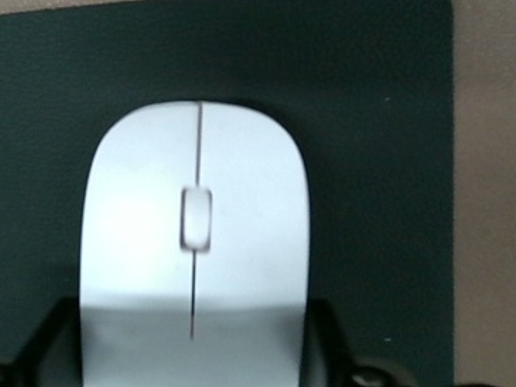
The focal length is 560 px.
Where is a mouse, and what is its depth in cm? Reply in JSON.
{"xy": [197, 227], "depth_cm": 13.5}
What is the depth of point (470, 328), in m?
0.169
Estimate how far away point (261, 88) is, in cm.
15.3
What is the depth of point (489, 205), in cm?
16.1
